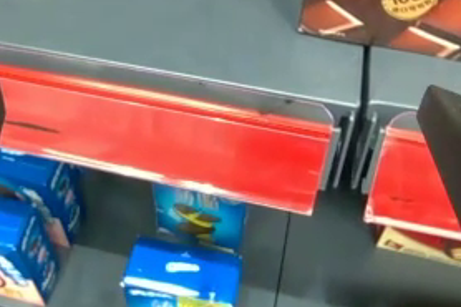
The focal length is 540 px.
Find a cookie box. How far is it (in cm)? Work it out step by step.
Pixel: (181, 277)
Opposite edges: (121, 281), (235, 305)
Size in the image = sqrt((235 - 121)^2 + (305 - 281)^2) = 116 px
Real size: about 10.1 cm
Depth = focal length * real size / size in the image = 540 * 10.1 / 116 = 47.0 cm
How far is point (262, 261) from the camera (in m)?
0.62
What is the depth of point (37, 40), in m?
0.24
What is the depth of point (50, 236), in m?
0.59
